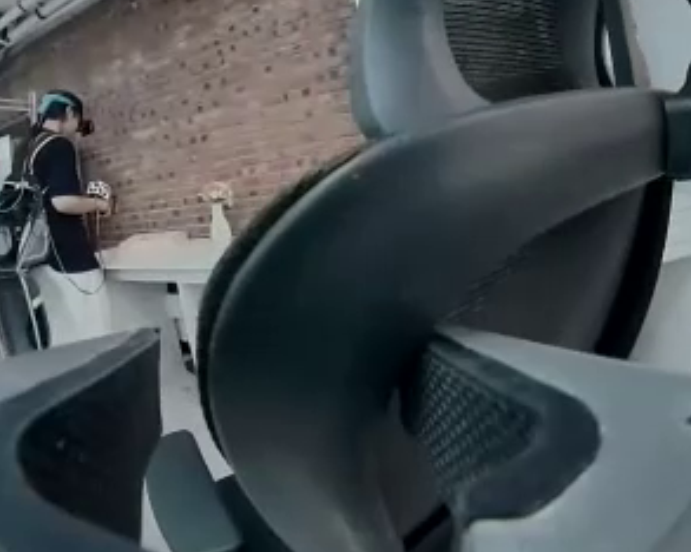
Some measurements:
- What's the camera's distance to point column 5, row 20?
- About 1.40 meters.
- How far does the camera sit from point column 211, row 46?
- About 1.59 meters.
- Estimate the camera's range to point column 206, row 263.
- About 1.44 meters.
